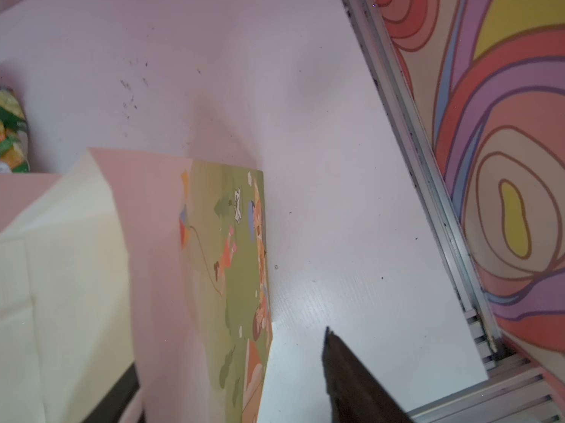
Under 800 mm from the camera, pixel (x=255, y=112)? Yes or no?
yes
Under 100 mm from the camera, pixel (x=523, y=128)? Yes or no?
no
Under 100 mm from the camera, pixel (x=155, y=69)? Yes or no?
no
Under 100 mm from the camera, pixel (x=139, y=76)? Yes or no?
no
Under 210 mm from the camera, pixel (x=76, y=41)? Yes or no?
no
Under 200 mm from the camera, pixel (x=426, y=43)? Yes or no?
no
